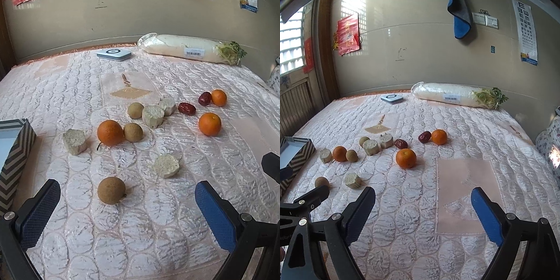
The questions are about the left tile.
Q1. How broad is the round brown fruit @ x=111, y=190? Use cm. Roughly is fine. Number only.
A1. 3

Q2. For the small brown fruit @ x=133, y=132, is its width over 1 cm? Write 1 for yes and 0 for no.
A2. 1

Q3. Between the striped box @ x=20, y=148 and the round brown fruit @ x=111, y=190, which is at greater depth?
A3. striped box

